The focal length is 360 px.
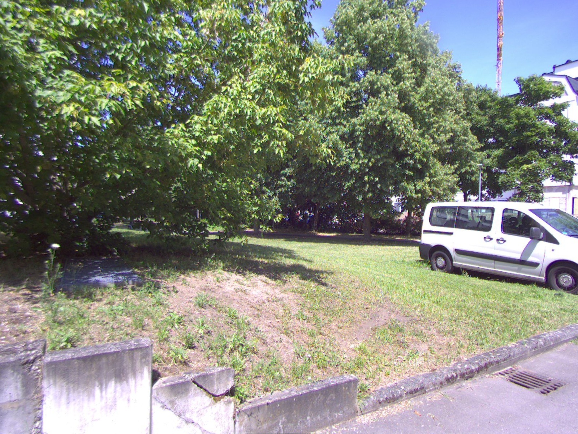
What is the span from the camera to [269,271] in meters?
5.43

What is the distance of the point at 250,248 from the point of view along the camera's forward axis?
27.1 feet

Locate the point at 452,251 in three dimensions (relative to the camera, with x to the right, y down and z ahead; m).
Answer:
(4.31, 0.88, 9.38)

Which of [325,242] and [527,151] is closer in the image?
[325,242]

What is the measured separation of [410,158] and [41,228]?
15.1 metres

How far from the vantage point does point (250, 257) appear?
21.6 ft

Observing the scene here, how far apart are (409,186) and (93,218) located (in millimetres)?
13770

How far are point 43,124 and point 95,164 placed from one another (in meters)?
0.76

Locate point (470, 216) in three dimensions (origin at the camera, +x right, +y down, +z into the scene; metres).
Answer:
(5.50, 0.00, 10.75)

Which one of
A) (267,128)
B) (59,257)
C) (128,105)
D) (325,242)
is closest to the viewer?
(128,105)

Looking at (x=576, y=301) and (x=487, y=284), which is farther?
(x=487, y=284)

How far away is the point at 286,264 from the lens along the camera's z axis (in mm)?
6445

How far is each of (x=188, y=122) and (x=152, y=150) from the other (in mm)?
581

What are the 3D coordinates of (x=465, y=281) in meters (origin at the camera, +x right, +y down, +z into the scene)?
(3.53, 1.24, 7.07)

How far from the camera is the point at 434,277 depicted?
7.35 metres

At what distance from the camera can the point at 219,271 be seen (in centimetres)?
479

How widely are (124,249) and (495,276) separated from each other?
28.2 feet

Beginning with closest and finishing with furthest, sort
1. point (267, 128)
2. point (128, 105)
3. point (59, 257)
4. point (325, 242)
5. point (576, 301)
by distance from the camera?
1. point (128, 105)
2. point (267, 128)
3. point (59, 257)
4. point (576, 301)
5. point (325, 242)

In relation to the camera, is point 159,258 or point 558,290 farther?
point 558,290

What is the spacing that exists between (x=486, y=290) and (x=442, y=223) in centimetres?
374

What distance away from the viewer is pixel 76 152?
406 cm

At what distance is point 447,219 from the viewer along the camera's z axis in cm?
1026

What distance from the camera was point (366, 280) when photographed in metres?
6.27
